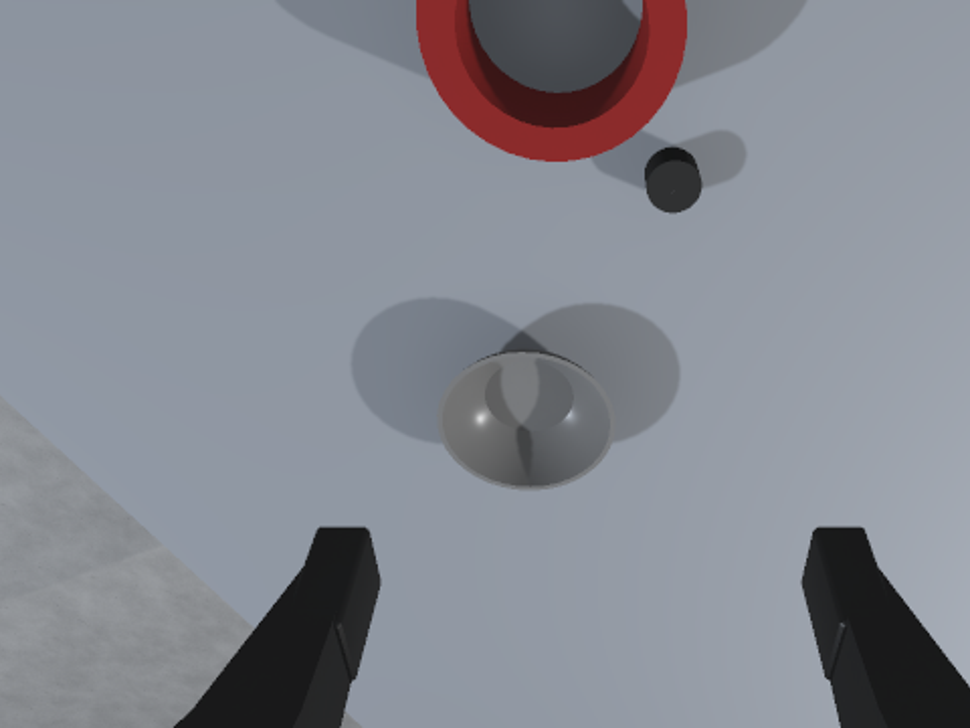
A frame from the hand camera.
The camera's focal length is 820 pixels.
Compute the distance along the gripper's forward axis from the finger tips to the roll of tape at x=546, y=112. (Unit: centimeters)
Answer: around 25.8 cm
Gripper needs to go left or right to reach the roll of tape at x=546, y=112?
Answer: left
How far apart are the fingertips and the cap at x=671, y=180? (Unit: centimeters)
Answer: around 27.5 cm
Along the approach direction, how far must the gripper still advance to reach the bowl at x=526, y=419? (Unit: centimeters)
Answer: around 28.0 cm
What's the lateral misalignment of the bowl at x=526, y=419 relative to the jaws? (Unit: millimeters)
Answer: left by 42 mm
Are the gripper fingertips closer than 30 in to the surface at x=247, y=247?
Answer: yes
